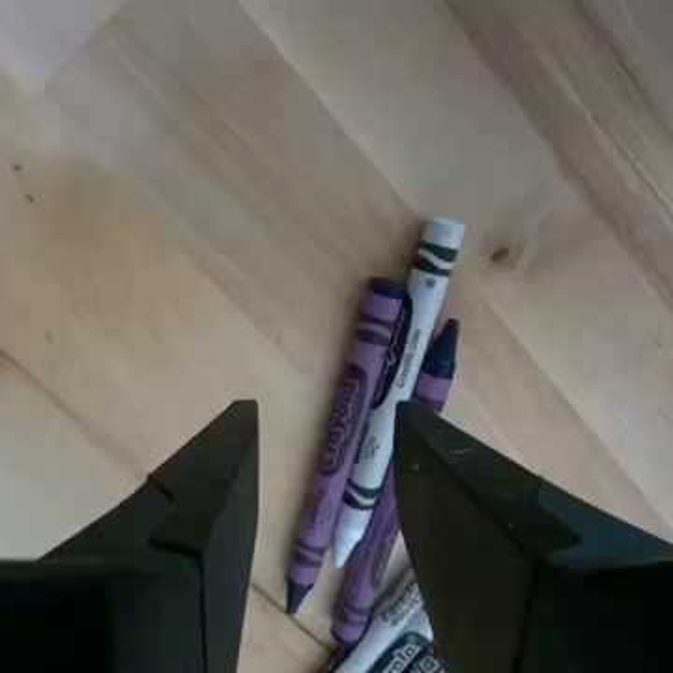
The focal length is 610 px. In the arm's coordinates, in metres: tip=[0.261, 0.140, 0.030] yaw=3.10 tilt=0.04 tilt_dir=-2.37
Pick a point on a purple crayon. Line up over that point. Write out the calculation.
Purple crayon: pixel (378, 344)
Where the gripper would land: (319, 360)
Offset right in the image ≈ 0.012 m
Offset up in the image ≈ 0.006 m
Image right, in the arm's axes = (cos(yaw), sin(yaw)) = (cos(3.10), sin(3.10)) = (-0.999, 0.042)
Image up, in the arm's axes = (-sin(yaw), cos(yaw)) = (-0.042, -0.999)
Move = offset right · image right + offset up · image up = 0.012 · (-0.999, 0.042) + 0.006 · (-0.042, -0.999) = (-0.012, -0.005) m
Goal = tip + move = (0.261, 0.140) + (-0.012, -0.005) = (0.249, 0.135) m
Length of the move = √((-0.012)² + (-0.005)²) = 0.013 m
Lined up already (within 0.02 m)? 0.013 < 0.02, so yes
